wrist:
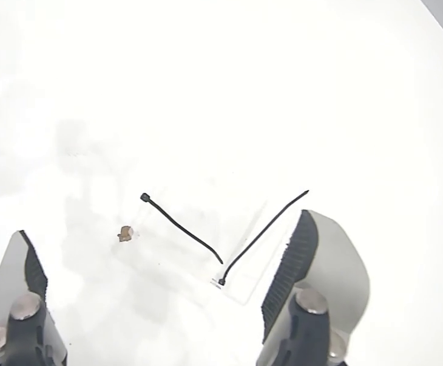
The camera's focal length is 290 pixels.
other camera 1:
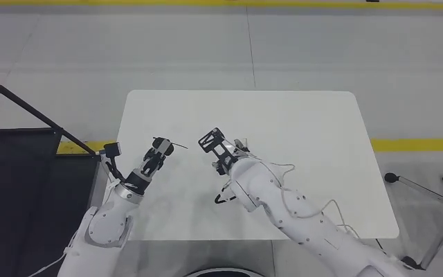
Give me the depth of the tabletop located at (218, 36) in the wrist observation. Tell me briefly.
Roughly 25.6 cm from the viewpoint.

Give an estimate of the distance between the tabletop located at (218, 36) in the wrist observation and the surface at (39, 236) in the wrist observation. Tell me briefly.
roughly 21.5 cm

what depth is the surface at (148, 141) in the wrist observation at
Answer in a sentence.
The surface at (148, 141) in the wrist observation sits about 22.8 cm away.

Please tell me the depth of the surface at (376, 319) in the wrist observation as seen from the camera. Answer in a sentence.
I'd say 30.2 cm.

